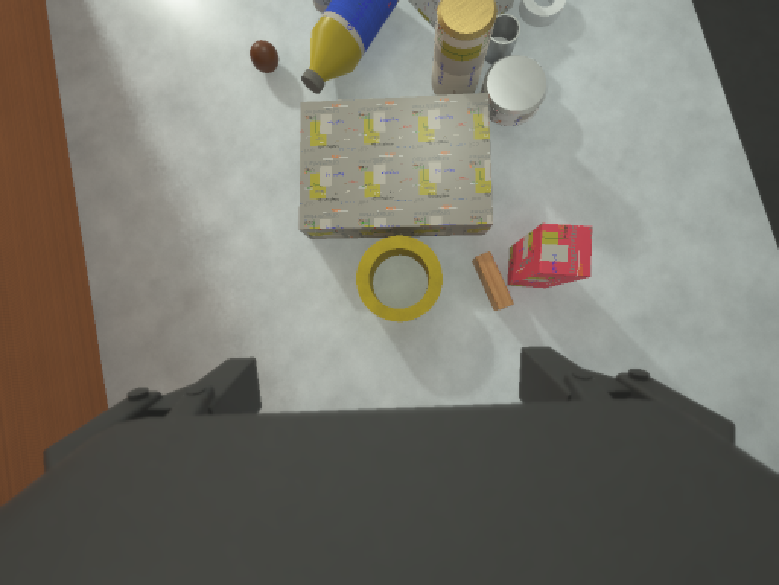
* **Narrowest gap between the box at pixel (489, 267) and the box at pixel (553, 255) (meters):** 0.010 m
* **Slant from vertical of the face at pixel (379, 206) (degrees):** 90 degrees
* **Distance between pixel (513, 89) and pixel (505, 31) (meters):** 0.099 m
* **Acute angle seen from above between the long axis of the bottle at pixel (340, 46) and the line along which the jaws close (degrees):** 55 degrees
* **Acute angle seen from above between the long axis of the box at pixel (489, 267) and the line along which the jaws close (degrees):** 70 degrees
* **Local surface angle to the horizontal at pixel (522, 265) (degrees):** 90 degrees
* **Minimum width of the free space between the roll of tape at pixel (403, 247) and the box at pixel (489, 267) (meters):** 0.048 m
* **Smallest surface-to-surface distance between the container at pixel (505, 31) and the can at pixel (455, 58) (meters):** 0.021 m
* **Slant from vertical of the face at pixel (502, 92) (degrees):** 90 degrees
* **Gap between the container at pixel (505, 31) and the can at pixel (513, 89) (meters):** 0.010 m
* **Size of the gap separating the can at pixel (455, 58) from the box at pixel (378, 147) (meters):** 0.019 m
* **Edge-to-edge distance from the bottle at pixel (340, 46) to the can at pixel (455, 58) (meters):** 0.091 m
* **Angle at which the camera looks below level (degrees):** 84 degrees
